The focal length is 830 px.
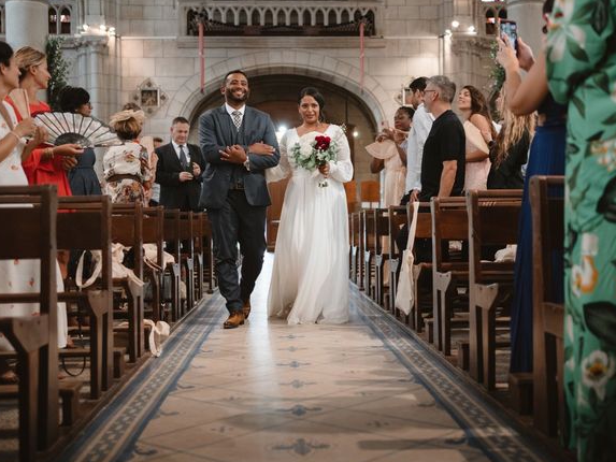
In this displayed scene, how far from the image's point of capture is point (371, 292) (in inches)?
364

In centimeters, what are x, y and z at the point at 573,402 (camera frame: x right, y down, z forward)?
(76, 49, 239)

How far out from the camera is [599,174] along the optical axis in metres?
2.27

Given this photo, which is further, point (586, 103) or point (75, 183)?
point (75, 183)

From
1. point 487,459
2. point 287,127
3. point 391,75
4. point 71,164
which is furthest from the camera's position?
point 287,127

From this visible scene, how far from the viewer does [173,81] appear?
713 inches

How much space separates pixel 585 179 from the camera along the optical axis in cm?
231

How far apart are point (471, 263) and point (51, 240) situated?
6.79 feet

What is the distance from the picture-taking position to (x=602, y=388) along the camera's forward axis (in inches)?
88.5

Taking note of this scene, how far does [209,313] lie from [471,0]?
1260cm

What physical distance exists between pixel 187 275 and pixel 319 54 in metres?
11.3

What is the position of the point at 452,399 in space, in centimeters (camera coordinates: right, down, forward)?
(65, 76, 377)

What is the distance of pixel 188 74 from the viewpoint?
1814 cm

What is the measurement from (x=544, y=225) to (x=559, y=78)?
66cm

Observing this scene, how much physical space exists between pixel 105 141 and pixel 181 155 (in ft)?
13.8

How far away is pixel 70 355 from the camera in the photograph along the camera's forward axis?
4.25 metres

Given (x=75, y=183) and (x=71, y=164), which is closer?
(x=71, y=164)

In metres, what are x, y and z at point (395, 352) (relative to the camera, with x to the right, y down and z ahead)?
(0.54, 0.76, 5.16)

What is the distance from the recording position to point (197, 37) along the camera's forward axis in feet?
59.5

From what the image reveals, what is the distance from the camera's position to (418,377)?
4328 mm

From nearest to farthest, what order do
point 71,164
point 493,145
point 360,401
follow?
point 360,401 → point 71,164 → point 493,145

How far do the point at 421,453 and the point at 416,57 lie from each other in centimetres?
1621

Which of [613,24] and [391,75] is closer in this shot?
[613,24]
